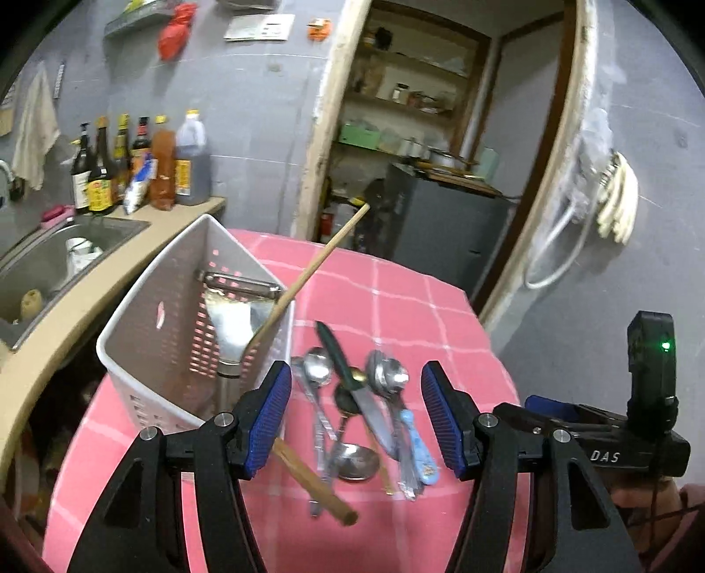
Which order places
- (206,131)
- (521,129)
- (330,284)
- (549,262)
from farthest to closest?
(521,129)
(549,262)
(206,131)
(330,284)

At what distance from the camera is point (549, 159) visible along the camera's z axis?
2.004ft

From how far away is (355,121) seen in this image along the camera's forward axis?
1.575m

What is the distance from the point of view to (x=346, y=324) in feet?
1.169

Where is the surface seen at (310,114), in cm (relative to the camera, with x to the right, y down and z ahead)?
(-10.7, -45.0, 54.9)

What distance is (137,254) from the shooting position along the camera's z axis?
1.192ft

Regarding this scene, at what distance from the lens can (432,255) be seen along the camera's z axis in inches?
45.87

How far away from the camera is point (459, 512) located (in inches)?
7.04

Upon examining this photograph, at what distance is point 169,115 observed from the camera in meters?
0.497

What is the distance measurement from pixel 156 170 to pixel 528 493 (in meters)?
0.893

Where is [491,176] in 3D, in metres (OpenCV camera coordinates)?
(0.765, -0.671, 1.250)

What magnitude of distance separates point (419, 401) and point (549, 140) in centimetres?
90.4

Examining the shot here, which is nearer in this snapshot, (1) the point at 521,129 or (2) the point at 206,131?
(2) the point at 206,131

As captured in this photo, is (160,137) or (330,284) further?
(160,137)

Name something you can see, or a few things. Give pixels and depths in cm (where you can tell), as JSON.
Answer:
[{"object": "dark cabinet", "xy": [440, 220], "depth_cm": 106.6}, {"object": "long wooden stick", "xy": [317, 264]}, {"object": "white perforated holder", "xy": [176, 308]}, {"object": "steel spatula", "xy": [238, 321]}, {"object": "green-handled knife", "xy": [347, 375], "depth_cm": 28.2}, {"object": "pink checked tablecloth", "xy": [396, 300], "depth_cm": 43.7}]

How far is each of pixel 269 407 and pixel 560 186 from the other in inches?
36.84

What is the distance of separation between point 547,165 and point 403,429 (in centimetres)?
87.8

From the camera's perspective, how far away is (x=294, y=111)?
54.0 cm
